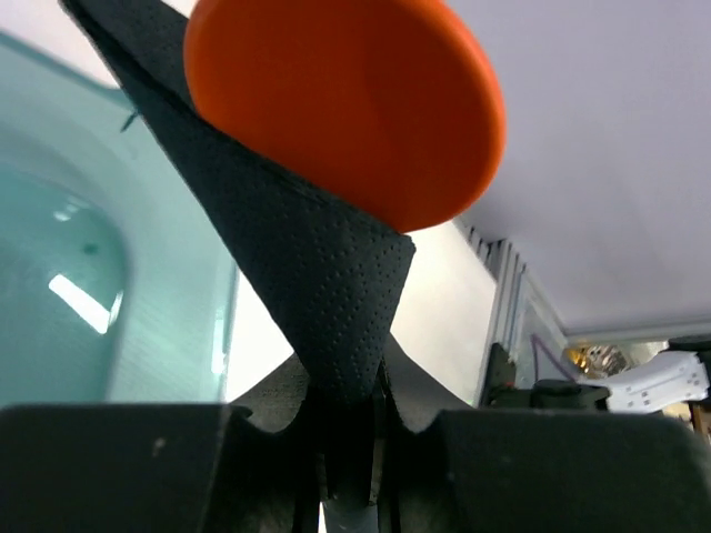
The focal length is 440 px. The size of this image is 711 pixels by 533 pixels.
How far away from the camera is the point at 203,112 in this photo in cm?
6.5

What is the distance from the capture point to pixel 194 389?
313 mm

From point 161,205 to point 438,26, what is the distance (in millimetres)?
312

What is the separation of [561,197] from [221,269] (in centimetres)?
55.7

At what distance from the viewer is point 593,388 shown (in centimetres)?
53.2

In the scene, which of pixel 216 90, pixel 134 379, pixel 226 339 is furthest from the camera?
pixel 226 339

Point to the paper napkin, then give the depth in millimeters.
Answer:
(299, 267), 74 millimeters

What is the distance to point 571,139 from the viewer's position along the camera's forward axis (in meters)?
0.608

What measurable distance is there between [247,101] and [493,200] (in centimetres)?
72.1

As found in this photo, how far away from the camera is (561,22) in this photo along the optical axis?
1.661ft

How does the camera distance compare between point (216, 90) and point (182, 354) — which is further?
point (182, 354)

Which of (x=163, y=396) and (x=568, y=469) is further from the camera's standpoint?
(x=163, y=396)

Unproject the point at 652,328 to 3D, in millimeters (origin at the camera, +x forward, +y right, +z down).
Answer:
(822, 564, 113)

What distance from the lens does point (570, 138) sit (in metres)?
0.607

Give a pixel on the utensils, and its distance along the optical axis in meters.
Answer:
(344, 106), 0.062 meters

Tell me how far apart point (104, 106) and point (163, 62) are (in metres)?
0.301

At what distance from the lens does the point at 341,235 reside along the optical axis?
0.073 m

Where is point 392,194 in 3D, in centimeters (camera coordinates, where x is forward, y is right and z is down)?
(7.1, 0.6, -1.2)

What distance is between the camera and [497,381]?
0.634m
